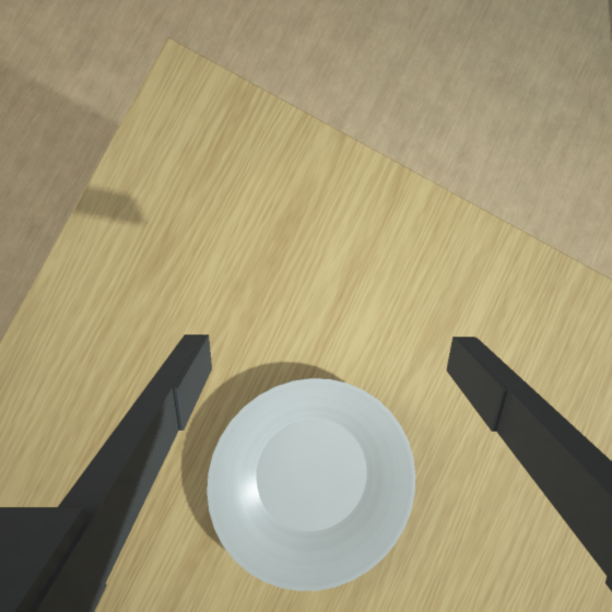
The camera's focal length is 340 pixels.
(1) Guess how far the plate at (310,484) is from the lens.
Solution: roughly 0.264 m
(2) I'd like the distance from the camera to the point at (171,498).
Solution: roughly 0.257 m
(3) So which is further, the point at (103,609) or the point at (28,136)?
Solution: the point at (28,136)
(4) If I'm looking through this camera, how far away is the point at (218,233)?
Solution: roughly 0.265 m
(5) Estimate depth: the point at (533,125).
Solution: roughly 1.044 m
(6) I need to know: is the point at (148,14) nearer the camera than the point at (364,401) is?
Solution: no
